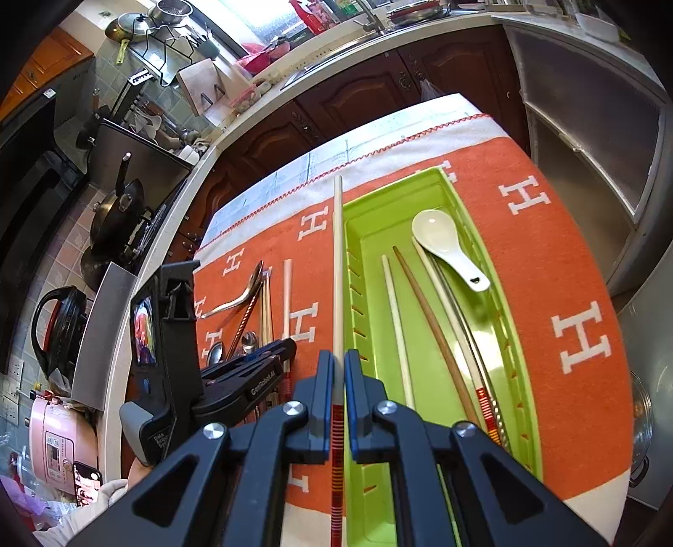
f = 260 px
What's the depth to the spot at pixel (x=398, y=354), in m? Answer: Around 0.199 m.
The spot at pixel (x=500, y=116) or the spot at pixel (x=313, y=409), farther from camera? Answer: The spot at pixel (x=500, y=116).
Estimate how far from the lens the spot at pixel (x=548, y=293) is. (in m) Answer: Around 0.151 m.
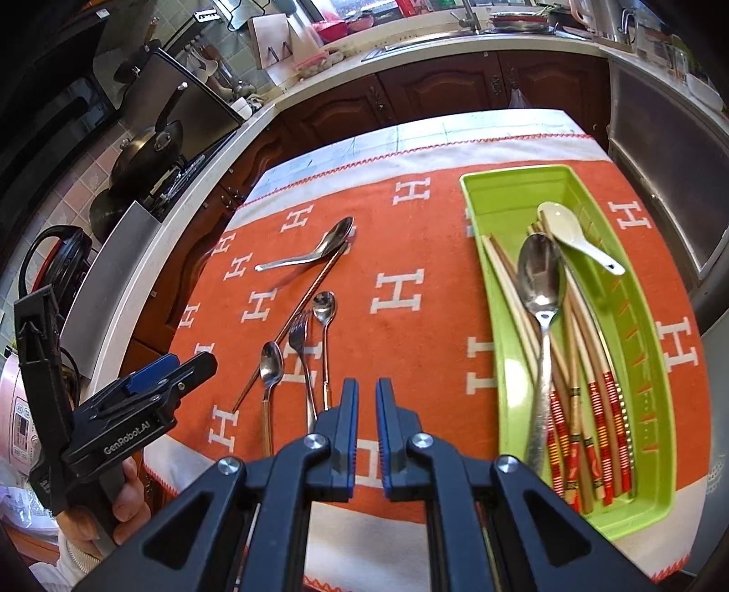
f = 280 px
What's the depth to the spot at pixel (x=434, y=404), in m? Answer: Around 0.191 m.
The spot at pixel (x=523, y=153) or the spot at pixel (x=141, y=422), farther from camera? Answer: The spot at pixel (x=523, y=153).
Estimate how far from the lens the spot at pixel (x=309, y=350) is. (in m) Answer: Around 0.260 m.
